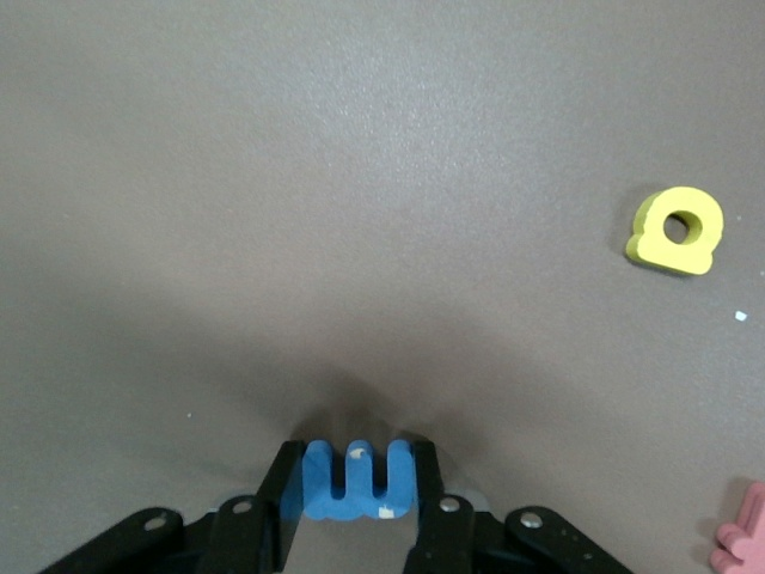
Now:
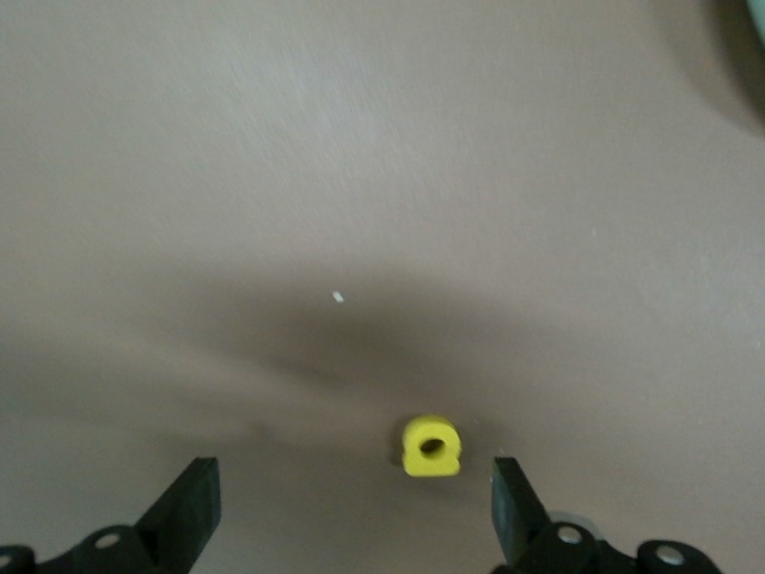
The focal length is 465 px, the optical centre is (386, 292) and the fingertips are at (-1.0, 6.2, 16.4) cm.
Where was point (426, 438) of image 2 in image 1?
[676, 212]
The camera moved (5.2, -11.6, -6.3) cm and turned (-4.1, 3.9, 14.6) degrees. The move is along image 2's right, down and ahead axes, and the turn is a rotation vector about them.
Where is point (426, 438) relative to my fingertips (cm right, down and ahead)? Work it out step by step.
Match in image 1: (676, 212)
Lens distortion: small
With the camera's turn undone = (676, 212) rotated by (4.1, -3.9, -14.6) degrees = (607, 115)
Parallax in y = 115 − 438 = -323 px
Pixels from centre = 115 − 292 = -177 px
Depth = (focal length × move down − pixels from centre × move ahead) ÷ parallax = (465 × (-11.6) − (-177) × (-6.3)) ÷ (-323) = (-5394 − 1115.1) ÷ (-323) = -6509.1 ÷ (-323) = 20.2 cm
Right of the camera = (x − centre x) × depth ÷ focal length = (426 − 386) × 20.2 ÷ 465 = 1.7 cm
Down from the camera = (y − centre y) × depth ÷ focal length = (438 − 292) × 20.2 ÷ 465 = 6.3 cm
Offset = (right, down, depth) − fingertips = (1.7, 6.3, 20.2) − (-1.0, 6.2, 16.4) = (2.7, 0.1, 3.8) cm
Between the fingers? no
